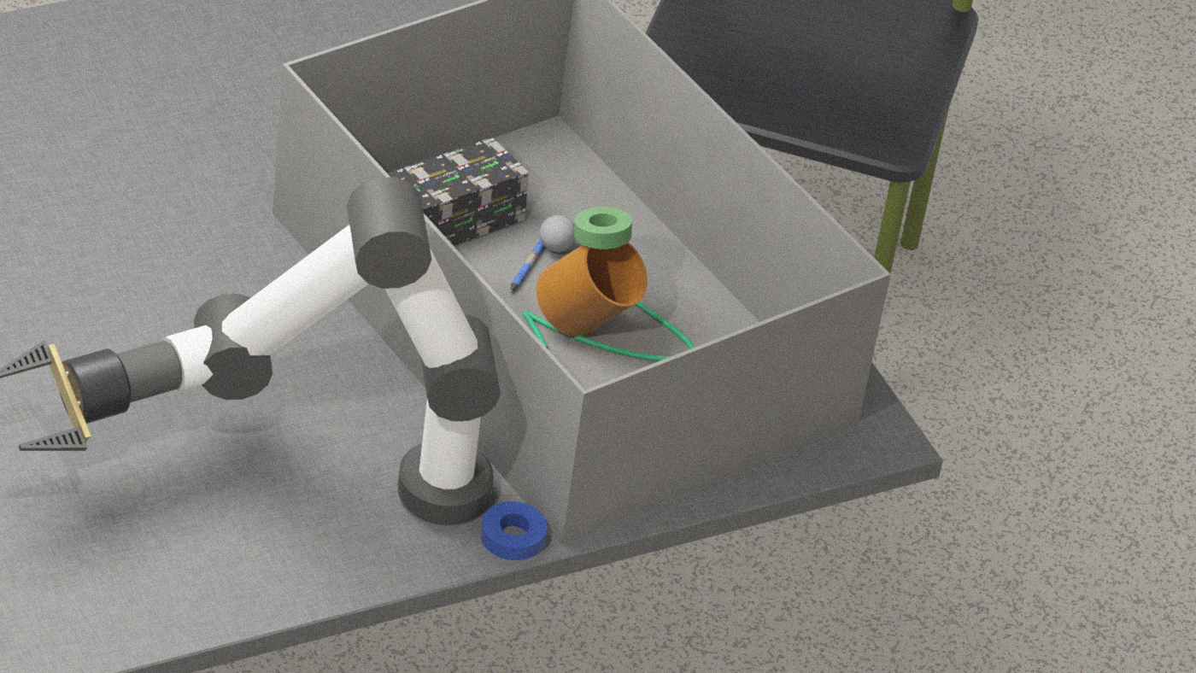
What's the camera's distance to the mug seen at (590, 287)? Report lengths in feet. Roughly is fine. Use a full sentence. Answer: From the viewpoint of this photo, the mug seen at (590, 287) is 13 feet away.
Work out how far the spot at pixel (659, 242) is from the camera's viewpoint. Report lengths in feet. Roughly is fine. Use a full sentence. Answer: Judging by eye, the spot at pixel (659, 242) is 14 feet from the camera.
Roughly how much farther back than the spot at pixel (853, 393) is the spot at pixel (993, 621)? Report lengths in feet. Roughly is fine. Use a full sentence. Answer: Behind the spot at pixel (853, 393), at a greater camera distance, sits the spot at pixel (993, 621), by 3 feet.
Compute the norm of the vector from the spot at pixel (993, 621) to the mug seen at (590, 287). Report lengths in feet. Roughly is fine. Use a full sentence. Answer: The distance from the spot at pixel (993, 621) to the mug seen at (590, 287) is 4 feet.
